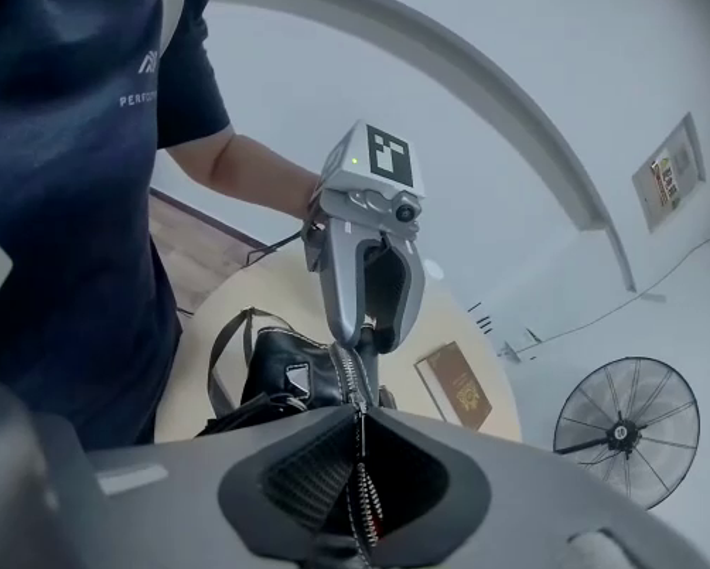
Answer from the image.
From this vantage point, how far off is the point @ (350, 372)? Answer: 0.13 meters
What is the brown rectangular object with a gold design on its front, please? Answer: A book
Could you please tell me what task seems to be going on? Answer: Working a bag's zipper
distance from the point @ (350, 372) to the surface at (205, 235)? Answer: 1.62 meters
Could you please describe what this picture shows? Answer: A person in a dark T-shirt uses hand-held grippers on a black bag at a light-coloured round table, with a brown book on the table and a fan nearby.
